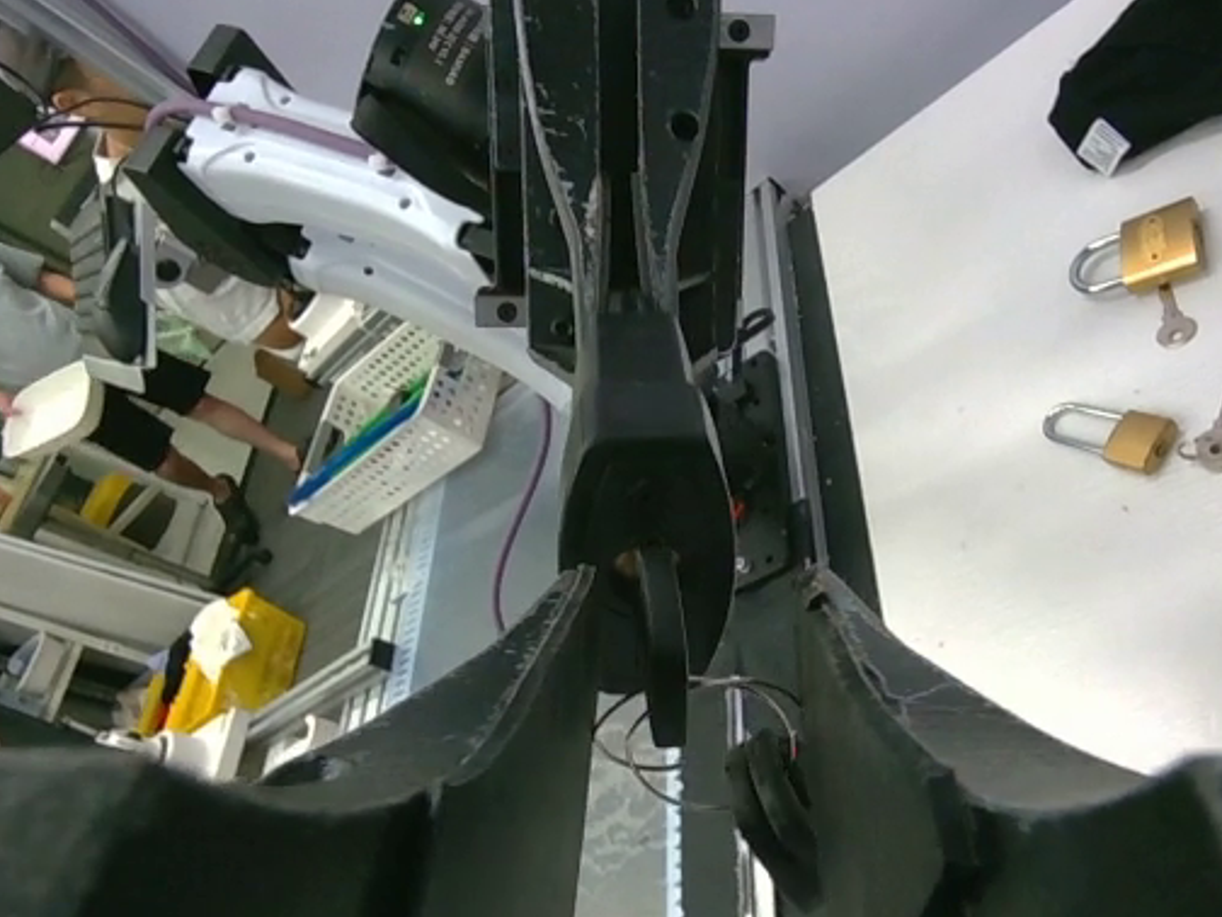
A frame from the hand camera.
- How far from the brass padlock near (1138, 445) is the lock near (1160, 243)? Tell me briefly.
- Around 123mm, point to point.
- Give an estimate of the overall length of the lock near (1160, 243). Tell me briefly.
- around 75mm
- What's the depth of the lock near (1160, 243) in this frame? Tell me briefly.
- It's about 514mm away.
